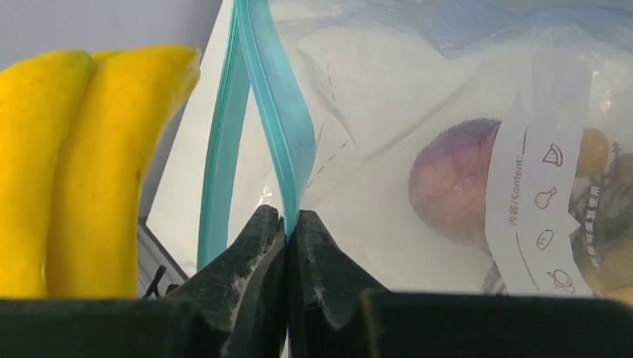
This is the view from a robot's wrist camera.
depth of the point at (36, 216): 5.4 in
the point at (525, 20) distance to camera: 13.7 in
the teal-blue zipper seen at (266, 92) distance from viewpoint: 5.5 in
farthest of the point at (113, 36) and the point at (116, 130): The point at (113, 36)
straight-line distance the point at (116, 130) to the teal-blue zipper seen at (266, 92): 2.1 in
